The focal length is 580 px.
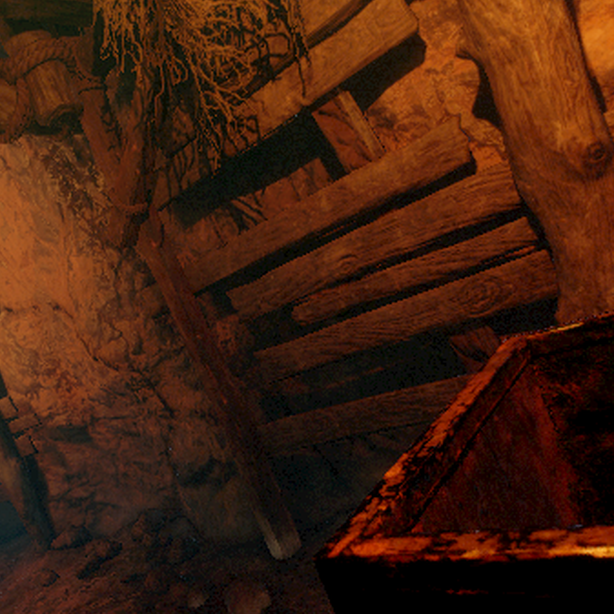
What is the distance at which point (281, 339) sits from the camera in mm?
4668

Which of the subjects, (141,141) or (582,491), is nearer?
(582,491)

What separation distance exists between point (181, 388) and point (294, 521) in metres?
1.60

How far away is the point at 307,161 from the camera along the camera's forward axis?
426 cm

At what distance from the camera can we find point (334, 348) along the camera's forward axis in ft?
13.0

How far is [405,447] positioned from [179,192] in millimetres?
2527

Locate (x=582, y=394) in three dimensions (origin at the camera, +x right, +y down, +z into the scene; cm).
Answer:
(64, 22, 151)

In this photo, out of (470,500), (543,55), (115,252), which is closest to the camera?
(470,500)

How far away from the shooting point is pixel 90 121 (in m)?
4.23

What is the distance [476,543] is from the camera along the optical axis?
2.14ft

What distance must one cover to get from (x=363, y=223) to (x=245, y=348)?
142 centimetres

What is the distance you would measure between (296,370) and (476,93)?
1.94 m

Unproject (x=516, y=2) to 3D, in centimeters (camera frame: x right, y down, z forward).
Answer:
(82, -122, 280)

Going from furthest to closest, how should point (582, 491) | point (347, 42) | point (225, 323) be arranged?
point (225, 323) → point (347, 42) → point (582, 491)

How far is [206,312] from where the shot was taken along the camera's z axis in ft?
16.1

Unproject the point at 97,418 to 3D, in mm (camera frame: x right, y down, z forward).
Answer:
(-2420, 1283, 6316)

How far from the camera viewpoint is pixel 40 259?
613cm

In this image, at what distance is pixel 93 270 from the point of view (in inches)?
216

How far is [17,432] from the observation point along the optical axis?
250 inches

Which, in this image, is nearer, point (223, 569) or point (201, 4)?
point (201, 4)

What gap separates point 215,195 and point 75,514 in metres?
4.37

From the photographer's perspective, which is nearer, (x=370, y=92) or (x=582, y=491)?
(x=582, y=491)

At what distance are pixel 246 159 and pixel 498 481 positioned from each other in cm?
370
